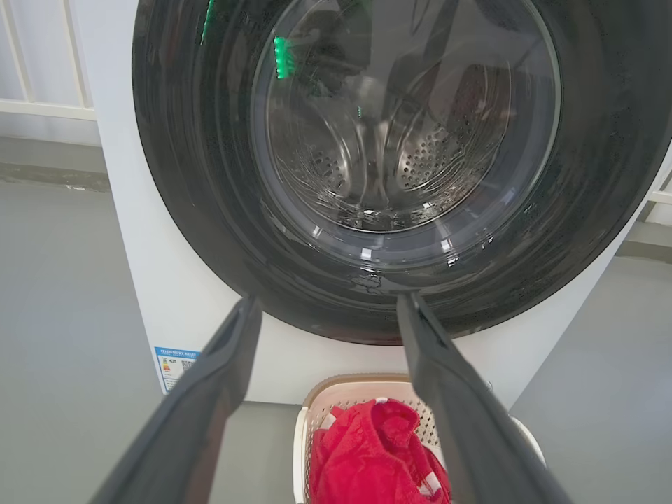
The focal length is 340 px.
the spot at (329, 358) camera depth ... 48 centimeters
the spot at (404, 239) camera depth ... 40 centimeters
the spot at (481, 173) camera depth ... 36 centimeters
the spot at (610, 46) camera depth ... 25 centimeters
